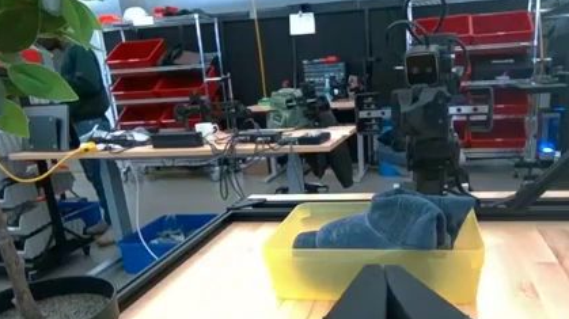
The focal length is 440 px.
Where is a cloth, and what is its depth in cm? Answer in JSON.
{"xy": [412, 220], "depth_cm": 49.6}
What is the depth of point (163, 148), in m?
2.494
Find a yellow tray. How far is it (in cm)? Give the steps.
Location: (311, 273)
Endpoints: (264, 249), (483, 255)
Apparent size = √((483 - 264)² + (255 - 249)²) = 219 px
Physical size ≈ 24.9 cm
Depth = focal length · physical size / apparent size = 440 · 24.9 / 219 = 50.0 cm
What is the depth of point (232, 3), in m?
5.060
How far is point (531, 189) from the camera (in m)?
0.762
